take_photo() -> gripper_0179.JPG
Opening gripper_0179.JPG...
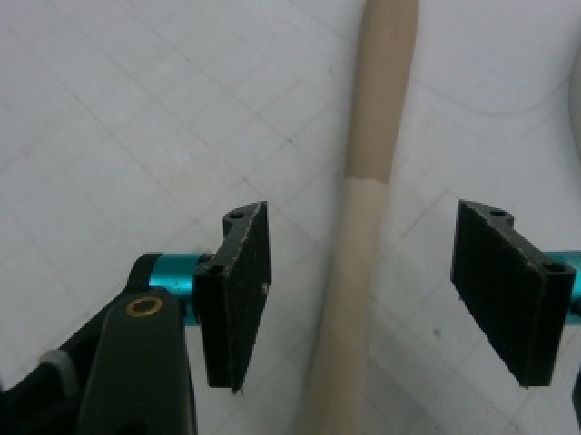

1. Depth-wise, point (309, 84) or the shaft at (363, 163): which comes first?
the shaft at (363, 163)
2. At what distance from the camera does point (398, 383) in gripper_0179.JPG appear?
4.6 inches
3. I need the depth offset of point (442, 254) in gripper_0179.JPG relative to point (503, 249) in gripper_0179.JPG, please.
2.2 inches
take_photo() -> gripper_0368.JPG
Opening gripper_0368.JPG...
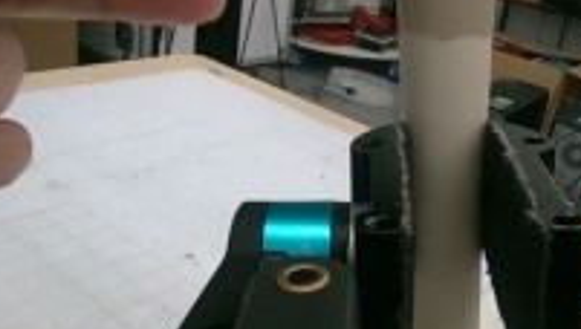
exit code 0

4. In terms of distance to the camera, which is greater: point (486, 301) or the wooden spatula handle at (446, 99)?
point (486, 301)
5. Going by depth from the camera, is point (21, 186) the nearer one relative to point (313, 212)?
no
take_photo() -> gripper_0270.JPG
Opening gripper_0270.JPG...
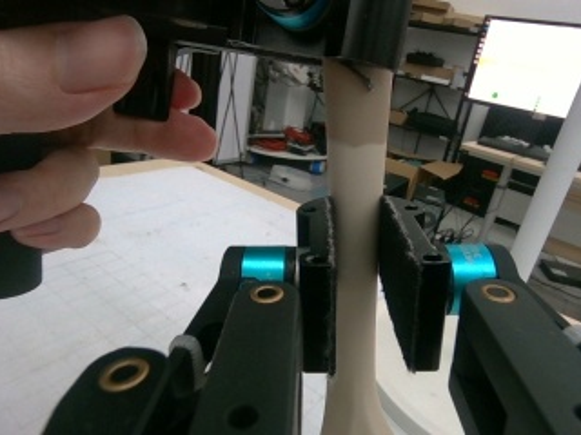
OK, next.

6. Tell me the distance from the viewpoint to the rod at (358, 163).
3.3 inches
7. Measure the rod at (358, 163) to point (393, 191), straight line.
70.8 inches
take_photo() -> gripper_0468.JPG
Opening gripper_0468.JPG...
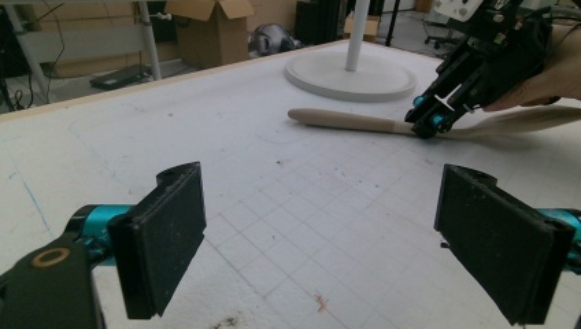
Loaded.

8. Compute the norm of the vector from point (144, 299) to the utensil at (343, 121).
11.3 inches
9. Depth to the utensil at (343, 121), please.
12.9 inches
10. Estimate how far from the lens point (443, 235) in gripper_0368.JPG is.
3.7 inches
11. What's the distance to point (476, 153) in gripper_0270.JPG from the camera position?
58.4 inches
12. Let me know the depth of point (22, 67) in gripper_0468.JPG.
66.6 inches
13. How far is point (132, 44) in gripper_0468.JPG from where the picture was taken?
69.9 inches
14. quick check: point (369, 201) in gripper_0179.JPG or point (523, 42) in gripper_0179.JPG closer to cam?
point (369, 201) in gripper_0179.JPG
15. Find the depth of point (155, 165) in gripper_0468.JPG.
10.4 inches
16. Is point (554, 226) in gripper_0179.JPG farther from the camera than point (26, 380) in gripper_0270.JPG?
no
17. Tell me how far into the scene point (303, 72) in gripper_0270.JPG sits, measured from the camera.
113.8 inches
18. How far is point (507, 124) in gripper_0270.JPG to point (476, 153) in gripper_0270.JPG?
52.7 inches
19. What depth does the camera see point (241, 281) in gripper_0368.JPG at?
3.1 inches
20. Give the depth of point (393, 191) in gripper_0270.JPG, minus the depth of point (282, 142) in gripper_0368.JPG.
48.8 inches
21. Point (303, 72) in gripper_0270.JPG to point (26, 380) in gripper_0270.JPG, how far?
113.7 inches
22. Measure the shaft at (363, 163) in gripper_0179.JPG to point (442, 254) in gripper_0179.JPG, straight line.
1.7 inches
